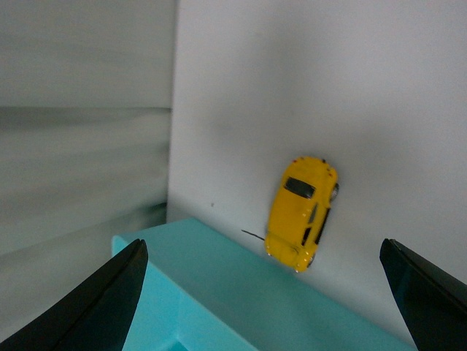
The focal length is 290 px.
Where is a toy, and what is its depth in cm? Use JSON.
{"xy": [300, 212], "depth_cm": 23.7}
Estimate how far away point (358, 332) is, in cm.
24.2
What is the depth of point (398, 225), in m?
0.229
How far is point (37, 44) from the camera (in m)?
0.223
